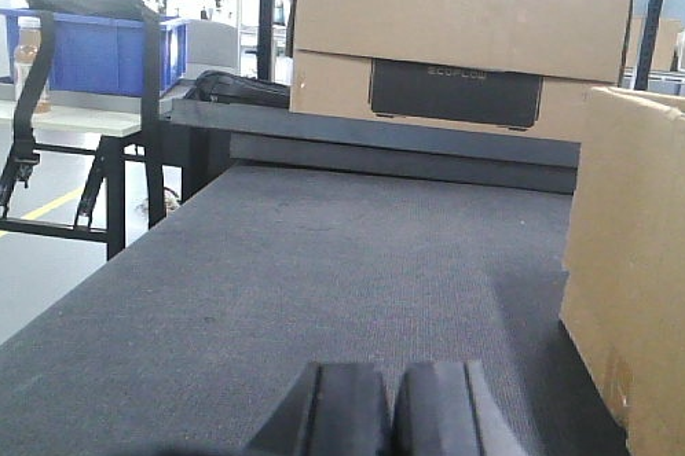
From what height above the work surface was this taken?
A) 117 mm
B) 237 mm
B)
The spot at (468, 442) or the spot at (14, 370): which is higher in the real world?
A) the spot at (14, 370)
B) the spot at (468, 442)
B)
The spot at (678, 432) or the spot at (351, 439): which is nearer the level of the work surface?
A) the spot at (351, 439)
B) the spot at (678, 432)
B)
